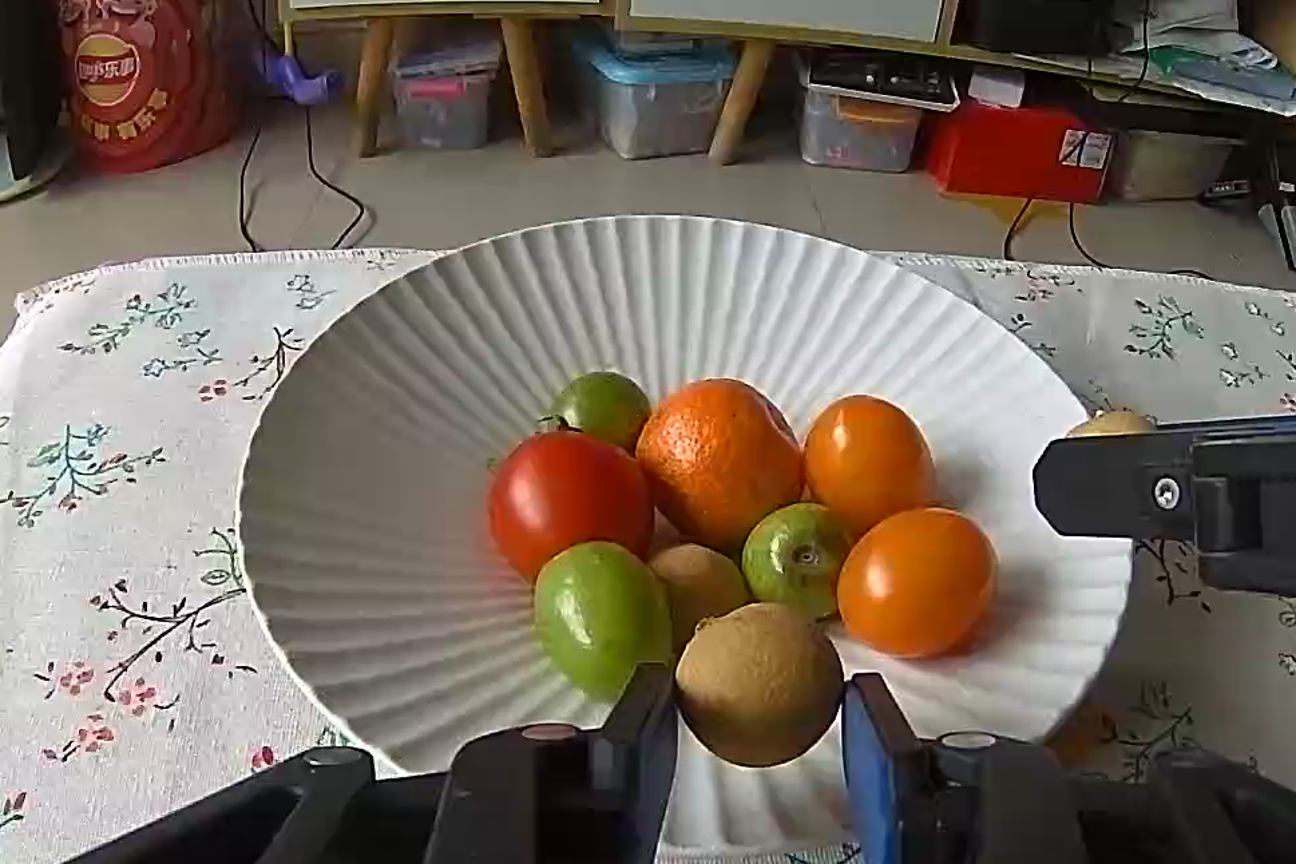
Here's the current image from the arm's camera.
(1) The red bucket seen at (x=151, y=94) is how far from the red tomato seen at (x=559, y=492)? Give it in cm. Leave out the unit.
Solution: 114.4
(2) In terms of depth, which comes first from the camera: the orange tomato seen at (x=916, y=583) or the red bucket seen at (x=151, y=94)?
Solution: orange tomato
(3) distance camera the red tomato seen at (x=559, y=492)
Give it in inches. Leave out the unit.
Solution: 8.5
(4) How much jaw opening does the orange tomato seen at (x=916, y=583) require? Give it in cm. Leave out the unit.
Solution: 3.1
